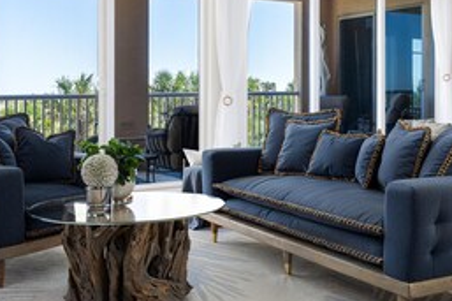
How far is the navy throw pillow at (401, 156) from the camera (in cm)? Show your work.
Edges: (401, 122), (382, 189)
Actual size ≈ 37.4 cm
Size in pixels = √((401 − 382)² + (189 − 122)²) = 70 px
Focal length ≈ 670 px
Depth = focal length × actual size / size in pixels = 670 × 37.4 / 70 = 358.0 cm
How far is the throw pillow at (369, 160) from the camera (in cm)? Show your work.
Edges: (374, 133), (362, 187)
Actual size ≈ 32.1 cm
Size in pixels = √((374 − 362)² + (187 − 133)²) = 55 px
Depth = focal length × actual size / size in pixels = 670 × 32.1 / 55 = 391.0 cm
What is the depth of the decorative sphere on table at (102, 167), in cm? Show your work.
Edges: (80, 171), (119, 171)
Actual size ≈ 19.9 cm
Size in pixels = 119 − 80 = 39 px
Depth = focal length × actual size / size in pixels = 670 × 19.9 / 39 = 341.9 cm
